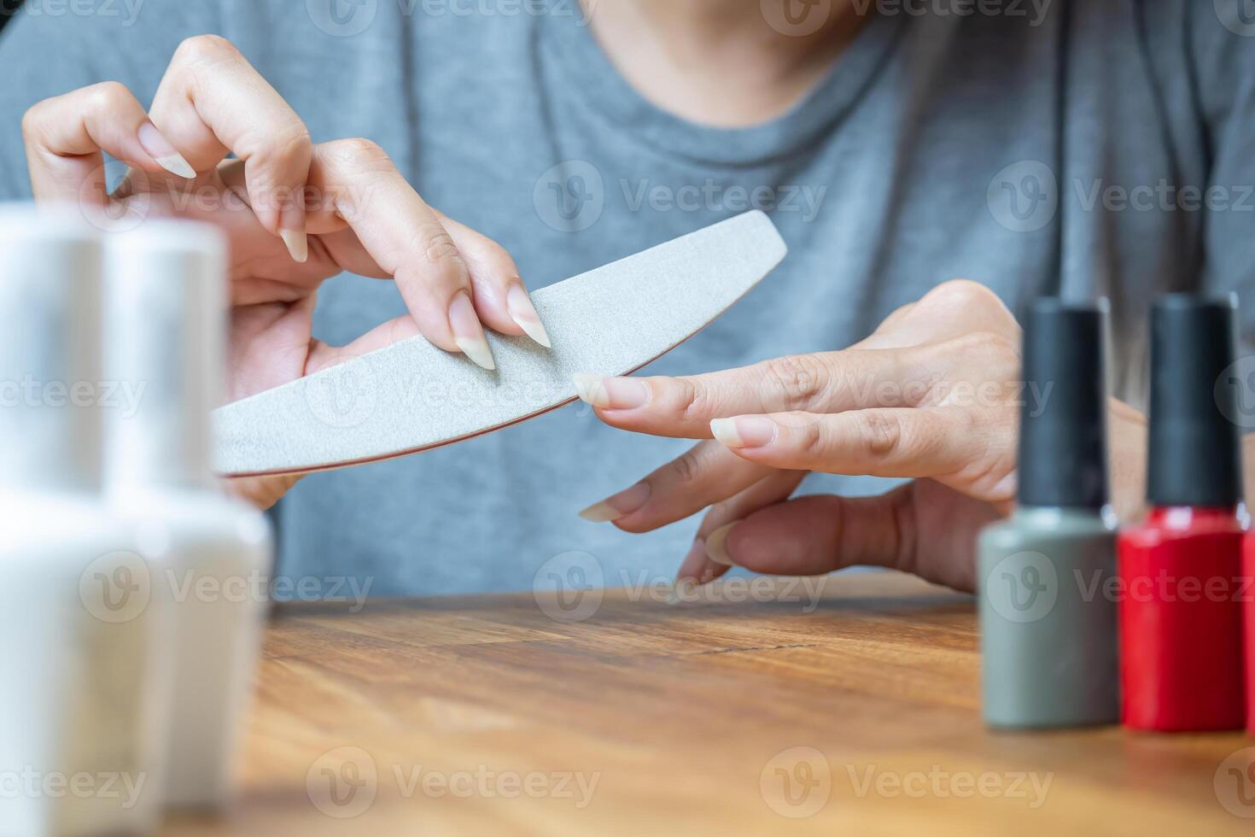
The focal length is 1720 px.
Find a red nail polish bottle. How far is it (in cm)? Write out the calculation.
Position in the image: (1186, 536)
Opposite edges: (1179, 728), (1193, 299)
Size in pixels = sqrt((1193 - 1179)^2 + (728 - 299)^2) = 429 px
Real size ≈ 7.6 cm
Depth = focal length * real size / size in pixels = 1720 * 7.6 / 429 = 30.5 cm
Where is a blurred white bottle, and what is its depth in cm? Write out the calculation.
Position in the image: (186, 492)
Opposite edges: (156, 221), (221, 804)
Size in pixels = sqrt((221 - 156)^2 + (804 - 221)^2) = 587 px
Real size ≈ 8.7 cm
Depth = focal length * real size / size in pixels = 1720 * 8.7 / 587 = 25.5 cm
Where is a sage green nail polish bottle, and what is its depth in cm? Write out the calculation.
Position in the image: (1056, 540)
Opposite edges: (1044, 724), (1067, 307)
Size in pixels = sqrt((1067 - 1044)^2 + (724 - 307)^2) = 418 px
Real size ≈ 7.4 cm
Depth = focal length * real size / size in pixels = 1720 * 7.4 / 418 = 30.4 cm
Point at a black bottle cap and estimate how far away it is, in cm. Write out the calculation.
Position in the image: (1062, 406)
Opposite edges: (1062, 301), (1062, 505)
Size in pixels = 505 - 301 = 204 px
Real size ≈ 3.6 cm
Depth = focal length * real size / size in pixels = 1720 * 3.6 / 204 = 30.4 cm
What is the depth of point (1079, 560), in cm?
30.3
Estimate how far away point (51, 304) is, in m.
0.241
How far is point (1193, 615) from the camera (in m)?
0.301
